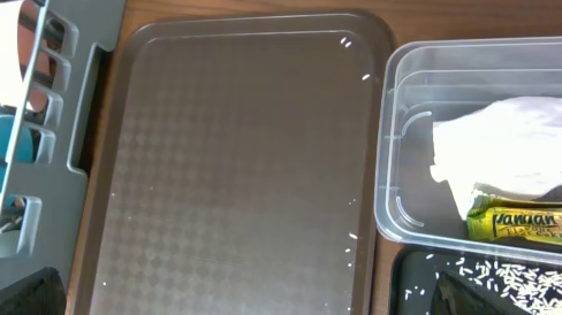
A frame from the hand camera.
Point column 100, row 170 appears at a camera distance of forty-one centimetres.
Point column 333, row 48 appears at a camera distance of thirty-eight centimetres.
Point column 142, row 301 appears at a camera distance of thirty-seven centimetres.
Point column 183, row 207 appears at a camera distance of thirty-eight centimetres.
